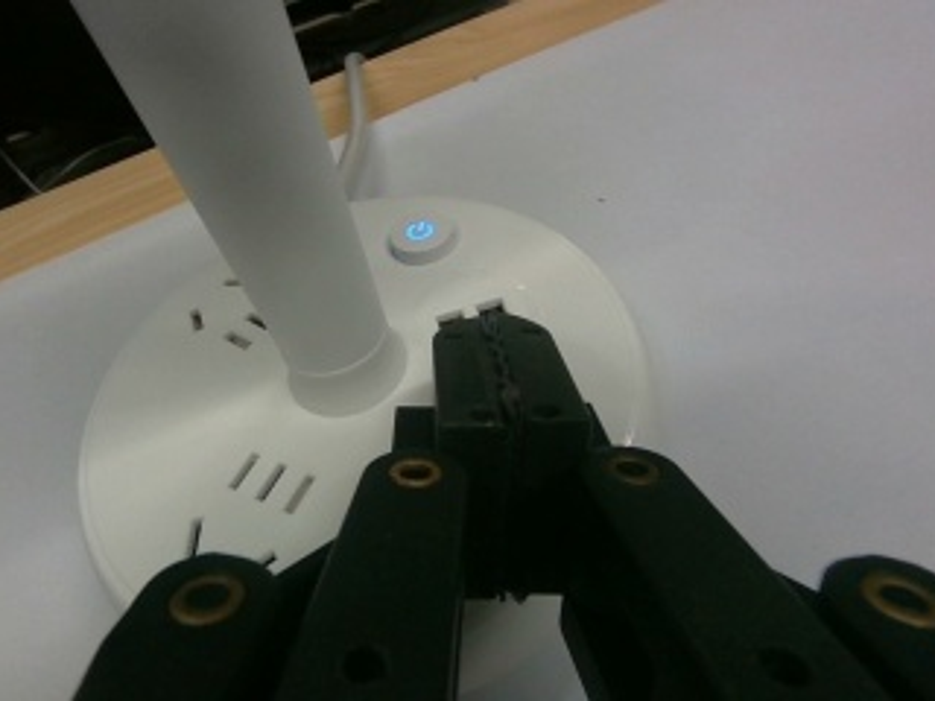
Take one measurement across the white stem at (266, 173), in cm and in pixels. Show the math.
True size ≈ 2.1 cm
Endpoints: (199, 213), (325, 139)
Size in pixels = √((325 − 199)² + (213 − 139)²) = 146 px
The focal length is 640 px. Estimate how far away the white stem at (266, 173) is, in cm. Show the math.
Distance from the camera = focal length × true size ÷ size in pixels = 640 × 2.1 ÷ 146 = 9.2 cm
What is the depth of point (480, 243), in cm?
14.9
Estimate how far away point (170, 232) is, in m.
0.23
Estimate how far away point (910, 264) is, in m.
0.16
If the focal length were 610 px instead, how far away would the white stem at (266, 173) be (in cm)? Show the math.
Distance from the camera = focal length × true size ÷ size in pixels = 610 × 2.1 ÷ 146 = 8.8 cm
